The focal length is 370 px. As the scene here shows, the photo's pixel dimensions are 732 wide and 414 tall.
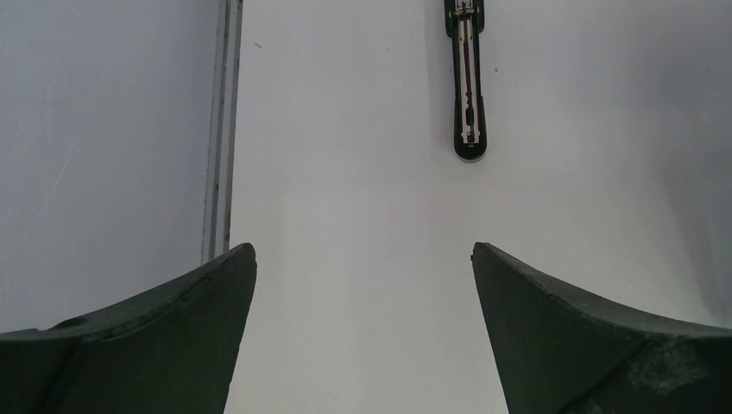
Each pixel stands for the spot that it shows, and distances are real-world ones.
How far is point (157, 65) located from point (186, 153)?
96mm

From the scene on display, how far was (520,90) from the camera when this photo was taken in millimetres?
342

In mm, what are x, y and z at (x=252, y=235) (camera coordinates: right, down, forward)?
(-120, 25, 382)

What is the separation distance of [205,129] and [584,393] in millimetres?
466

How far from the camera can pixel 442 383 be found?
1.012ft

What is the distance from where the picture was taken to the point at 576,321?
7.7 cm

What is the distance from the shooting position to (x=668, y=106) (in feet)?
1.009

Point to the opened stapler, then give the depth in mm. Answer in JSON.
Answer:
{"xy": [467, 86], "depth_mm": 328}

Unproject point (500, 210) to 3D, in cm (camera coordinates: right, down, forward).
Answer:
(11.4, 0.1, 32.5)

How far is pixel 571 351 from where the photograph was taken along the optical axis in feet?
0.258

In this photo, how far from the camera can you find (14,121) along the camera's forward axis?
264 mm

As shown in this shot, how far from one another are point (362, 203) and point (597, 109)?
0.224 metres

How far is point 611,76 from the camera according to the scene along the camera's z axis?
324 mm

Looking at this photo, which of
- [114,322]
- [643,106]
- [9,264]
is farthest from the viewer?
[643,106]

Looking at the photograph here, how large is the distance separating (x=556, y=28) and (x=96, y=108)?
423 mm

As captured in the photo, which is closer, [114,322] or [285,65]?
[114,322]

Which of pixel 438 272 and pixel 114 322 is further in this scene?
pixel 438 272

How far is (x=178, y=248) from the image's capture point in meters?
0.404
